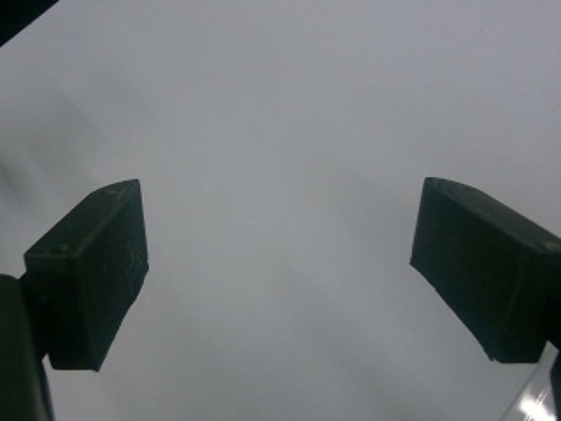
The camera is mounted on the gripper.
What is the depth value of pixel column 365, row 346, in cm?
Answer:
19.1 cm
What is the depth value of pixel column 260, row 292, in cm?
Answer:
21.6 cm
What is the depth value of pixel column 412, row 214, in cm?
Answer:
21.7 cm
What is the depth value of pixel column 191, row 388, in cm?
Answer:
20.0 cm
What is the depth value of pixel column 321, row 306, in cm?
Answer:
20.5 cm
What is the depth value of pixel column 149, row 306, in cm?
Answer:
22.7 cm
